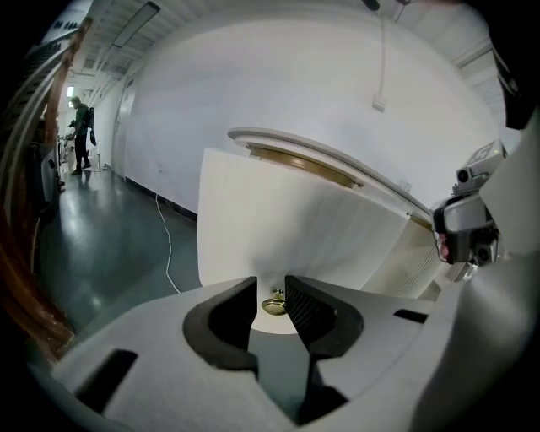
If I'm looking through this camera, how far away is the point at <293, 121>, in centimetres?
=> 69.7 centimetres.
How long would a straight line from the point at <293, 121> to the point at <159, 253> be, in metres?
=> 1.260 metres.
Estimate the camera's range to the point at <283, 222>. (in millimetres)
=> 104 millimetres.
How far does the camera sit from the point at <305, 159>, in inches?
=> 10.8 inches.
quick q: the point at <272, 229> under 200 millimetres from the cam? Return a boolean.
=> True
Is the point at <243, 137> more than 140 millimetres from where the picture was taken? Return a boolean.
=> True
